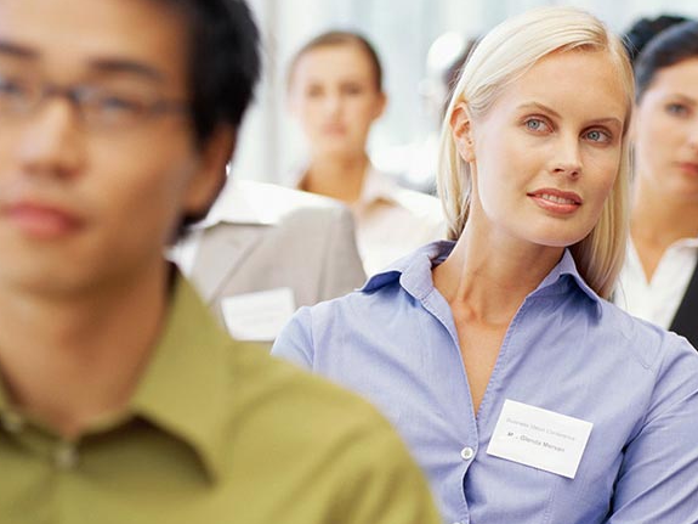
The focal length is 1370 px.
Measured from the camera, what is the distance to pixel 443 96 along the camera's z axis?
4.54 meters

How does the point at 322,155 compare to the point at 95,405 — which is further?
the point at 322,155

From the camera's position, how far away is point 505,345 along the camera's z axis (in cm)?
221

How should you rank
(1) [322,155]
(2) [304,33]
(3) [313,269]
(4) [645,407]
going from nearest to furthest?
(4) [645,407] → (3) [313,269] → (1) [322,155] → (2) [304,33]

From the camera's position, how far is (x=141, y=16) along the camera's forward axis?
1.21 metres

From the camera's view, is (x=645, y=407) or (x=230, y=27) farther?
(x=645, y=407)

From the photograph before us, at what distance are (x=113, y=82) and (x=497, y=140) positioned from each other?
1.21m

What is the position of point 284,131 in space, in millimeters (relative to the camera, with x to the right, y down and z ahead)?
(-280, -565, 5998)

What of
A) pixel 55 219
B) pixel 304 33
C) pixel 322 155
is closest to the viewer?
pixel 55 219

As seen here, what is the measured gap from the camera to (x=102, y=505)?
1.20m

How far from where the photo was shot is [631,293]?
3174mm

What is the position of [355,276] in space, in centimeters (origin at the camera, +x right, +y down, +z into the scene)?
(1, 4, 330)

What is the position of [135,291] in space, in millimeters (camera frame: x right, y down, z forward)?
(-197, 27, 1267)

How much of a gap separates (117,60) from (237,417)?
340 millimetres

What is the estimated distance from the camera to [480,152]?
2364mm

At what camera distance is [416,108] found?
22.2 ft

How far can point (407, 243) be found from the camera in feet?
13.7

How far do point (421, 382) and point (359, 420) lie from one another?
0.91m

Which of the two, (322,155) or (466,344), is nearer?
(466,344)

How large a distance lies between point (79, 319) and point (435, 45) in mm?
5075

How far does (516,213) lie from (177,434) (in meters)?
1.15

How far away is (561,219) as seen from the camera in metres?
2.24

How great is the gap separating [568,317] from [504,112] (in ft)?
1.19
